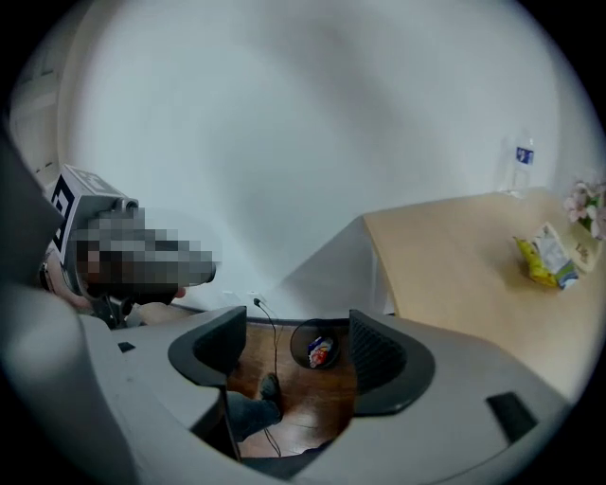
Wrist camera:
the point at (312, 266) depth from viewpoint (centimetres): 52.8
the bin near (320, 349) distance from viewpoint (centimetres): 67.1
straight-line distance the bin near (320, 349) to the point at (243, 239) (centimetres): 70.2
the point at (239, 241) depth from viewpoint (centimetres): 50.7
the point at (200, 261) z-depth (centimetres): 10.7
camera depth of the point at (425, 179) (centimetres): 28.2
